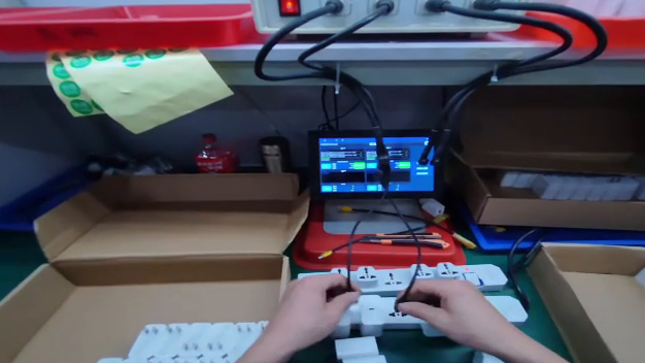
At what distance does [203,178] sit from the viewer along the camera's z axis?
0.80m

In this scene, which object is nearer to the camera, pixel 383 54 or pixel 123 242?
pixel 383 54

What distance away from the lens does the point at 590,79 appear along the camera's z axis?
386 mm

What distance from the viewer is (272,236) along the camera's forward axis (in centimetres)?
65.7

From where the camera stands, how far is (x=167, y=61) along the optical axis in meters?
0.41

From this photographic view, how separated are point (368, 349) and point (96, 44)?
2.026 feet

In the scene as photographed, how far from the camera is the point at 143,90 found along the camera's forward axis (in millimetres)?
412

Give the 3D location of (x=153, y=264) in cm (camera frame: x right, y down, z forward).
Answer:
(-31.9, 21.0, 62.4)

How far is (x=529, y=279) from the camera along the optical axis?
1.850ft

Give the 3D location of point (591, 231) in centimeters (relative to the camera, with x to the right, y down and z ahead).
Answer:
(54.8, 13.7, 63.6)

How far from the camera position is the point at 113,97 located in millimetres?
415

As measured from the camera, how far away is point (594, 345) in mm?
396

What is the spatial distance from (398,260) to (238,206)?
0.38m

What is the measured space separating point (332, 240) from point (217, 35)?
1.576 ft

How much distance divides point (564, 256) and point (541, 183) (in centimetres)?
26.3

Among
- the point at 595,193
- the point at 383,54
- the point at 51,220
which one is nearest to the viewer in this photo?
the point at 383,54

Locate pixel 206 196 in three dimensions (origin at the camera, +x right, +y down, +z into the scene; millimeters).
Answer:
(-263, 46, 755)

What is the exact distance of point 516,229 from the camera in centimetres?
69.1

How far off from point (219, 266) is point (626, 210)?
778mm

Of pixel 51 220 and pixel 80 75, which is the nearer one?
pixel 80 75

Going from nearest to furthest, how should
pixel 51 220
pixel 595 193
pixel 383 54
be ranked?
pixel 383 54, pixel 51 220, pixel 595 193

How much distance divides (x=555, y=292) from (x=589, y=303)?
0.19 metres
